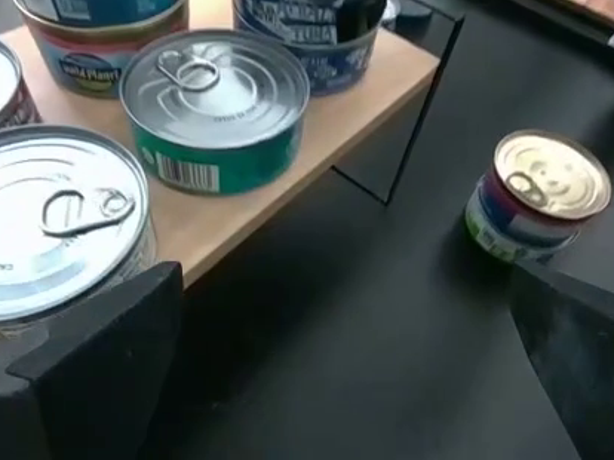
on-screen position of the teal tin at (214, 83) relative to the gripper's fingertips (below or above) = Above
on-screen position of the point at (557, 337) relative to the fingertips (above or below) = Below
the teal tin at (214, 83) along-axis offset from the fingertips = 0.133 meters
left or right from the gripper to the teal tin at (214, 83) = Left
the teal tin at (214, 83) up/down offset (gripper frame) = Up: 0.028 meters
